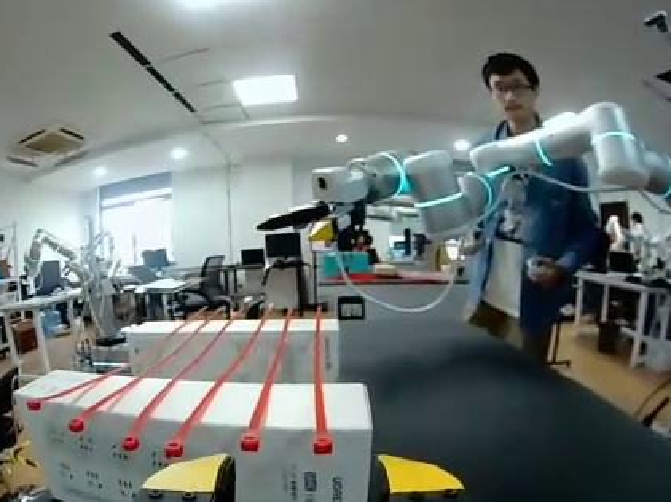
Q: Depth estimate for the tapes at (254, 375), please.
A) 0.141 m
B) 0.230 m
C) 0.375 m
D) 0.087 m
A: C)
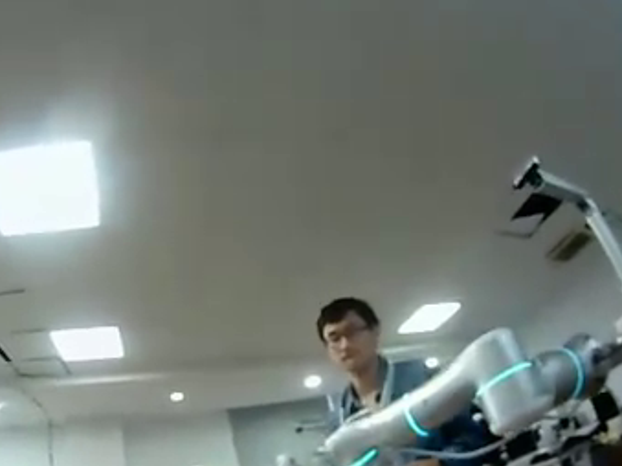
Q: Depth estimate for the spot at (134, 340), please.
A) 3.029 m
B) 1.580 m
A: A)
